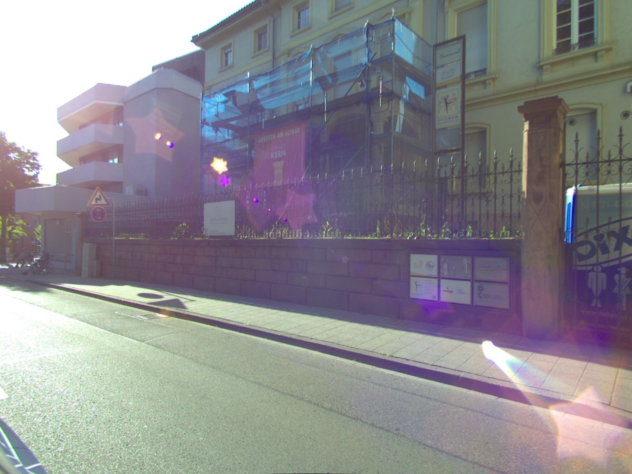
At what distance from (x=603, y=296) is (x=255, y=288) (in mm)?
7207

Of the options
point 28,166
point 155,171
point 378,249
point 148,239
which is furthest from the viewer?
point 28,166

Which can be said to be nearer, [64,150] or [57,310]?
[57,310]

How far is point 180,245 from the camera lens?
497 inches

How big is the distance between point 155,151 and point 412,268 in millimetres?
23911

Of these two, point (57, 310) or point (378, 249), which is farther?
point (57, 310)

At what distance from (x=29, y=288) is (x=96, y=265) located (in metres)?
3.50

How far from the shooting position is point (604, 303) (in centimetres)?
563

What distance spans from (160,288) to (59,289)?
4.17 metres

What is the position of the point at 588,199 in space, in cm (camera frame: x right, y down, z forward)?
(408, -54, 592)

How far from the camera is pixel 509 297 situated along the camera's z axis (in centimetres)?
608

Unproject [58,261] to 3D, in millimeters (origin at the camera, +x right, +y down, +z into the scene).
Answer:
(-15476, 1451, 23618)

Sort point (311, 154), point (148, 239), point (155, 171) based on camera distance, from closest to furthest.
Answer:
point (311, 154)
point (148, 239)
point (155, 171)

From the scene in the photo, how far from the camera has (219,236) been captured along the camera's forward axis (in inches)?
483

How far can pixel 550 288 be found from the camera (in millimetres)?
5695

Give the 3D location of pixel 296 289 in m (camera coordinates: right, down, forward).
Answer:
(-0.47, 1.19, 9.17)

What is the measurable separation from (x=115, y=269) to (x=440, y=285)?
44.8 ft

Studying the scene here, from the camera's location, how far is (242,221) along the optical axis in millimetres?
10757

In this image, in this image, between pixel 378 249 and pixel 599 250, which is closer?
pixel 599 250

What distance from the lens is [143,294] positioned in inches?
430

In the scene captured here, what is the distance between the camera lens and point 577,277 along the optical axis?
6040mm

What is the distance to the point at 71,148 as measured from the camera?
104ft

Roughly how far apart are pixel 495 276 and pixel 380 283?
7.01 ft
